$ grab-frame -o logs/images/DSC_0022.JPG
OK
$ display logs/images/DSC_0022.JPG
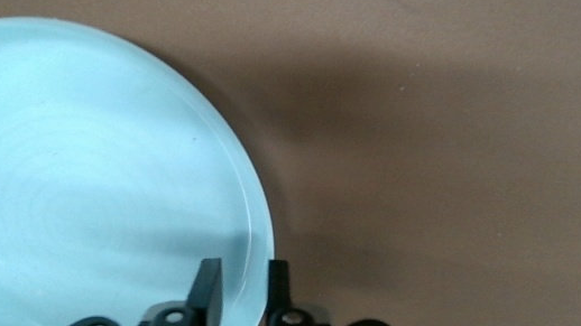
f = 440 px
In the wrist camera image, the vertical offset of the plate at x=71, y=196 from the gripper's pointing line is 2.9 centimeters up.
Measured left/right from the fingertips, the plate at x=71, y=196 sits 7.6 centimeters left.
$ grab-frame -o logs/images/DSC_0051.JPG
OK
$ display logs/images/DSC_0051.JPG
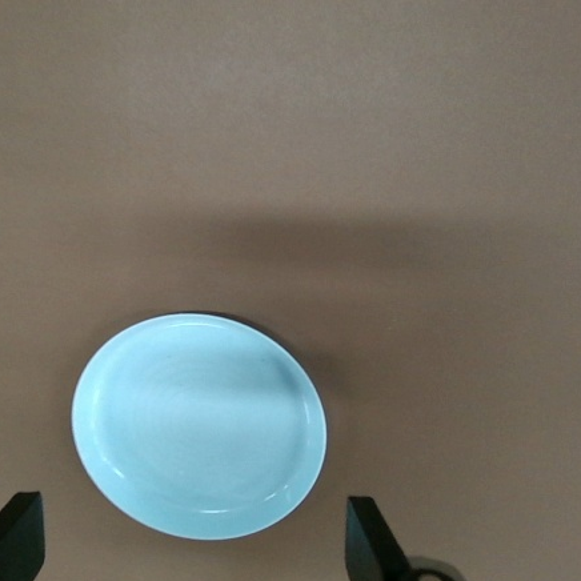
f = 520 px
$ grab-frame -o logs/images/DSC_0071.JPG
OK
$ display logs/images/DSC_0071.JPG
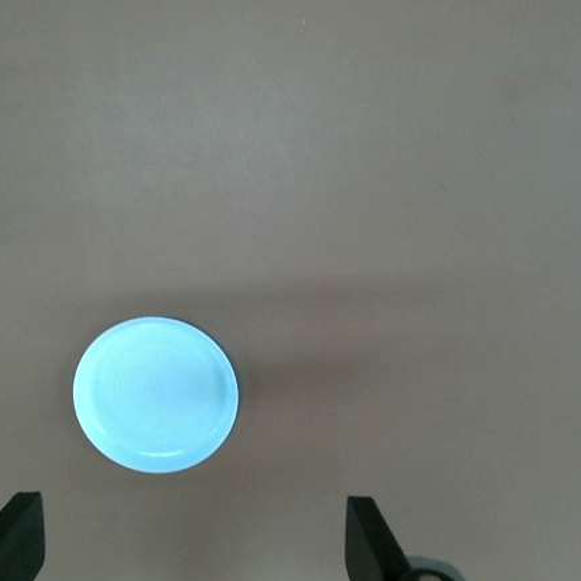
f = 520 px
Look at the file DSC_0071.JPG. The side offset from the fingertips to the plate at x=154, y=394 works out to 7.5 centimeters left.
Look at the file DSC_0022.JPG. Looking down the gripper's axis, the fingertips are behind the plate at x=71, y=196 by 2.5 centimeters.
